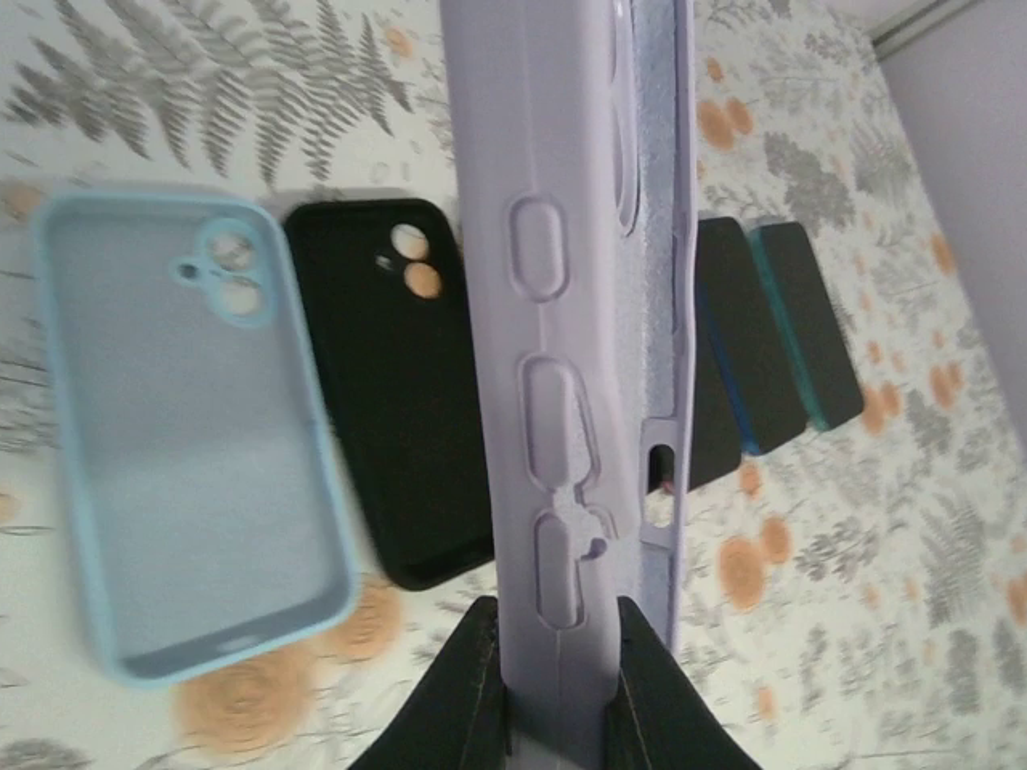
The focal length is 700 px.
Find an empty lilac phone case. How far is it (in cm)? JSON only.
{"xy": [567, 289], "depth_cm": 5.0}
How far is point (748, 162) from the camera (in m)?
0.506
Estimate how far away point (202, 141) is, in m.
0.254
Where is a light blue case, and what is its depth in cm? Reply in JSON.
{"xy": [190, 451], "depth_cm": 22.3}
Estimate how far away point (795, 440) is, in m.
0.448
